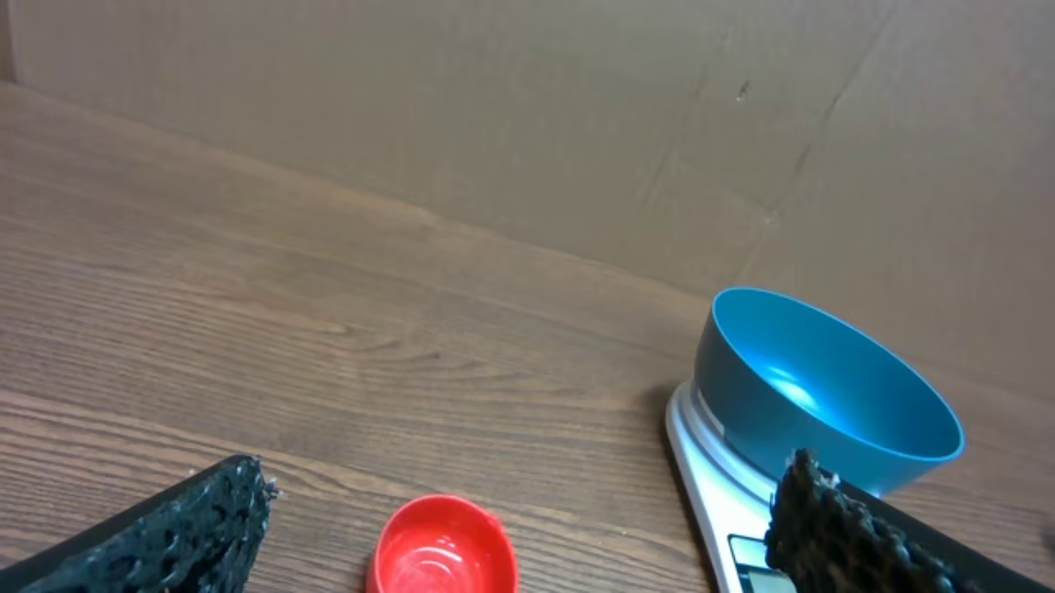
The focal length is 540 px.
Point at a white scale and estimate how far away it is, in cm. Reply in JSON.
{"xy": [731, 488], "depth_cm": 33.6}
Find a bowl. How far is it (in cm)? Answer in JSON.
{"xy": [803, 384], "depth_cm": 42.7}
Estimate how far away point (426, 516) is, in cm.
24.7
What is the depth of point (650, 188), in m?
0.599
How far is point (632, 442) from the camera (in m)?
0.381
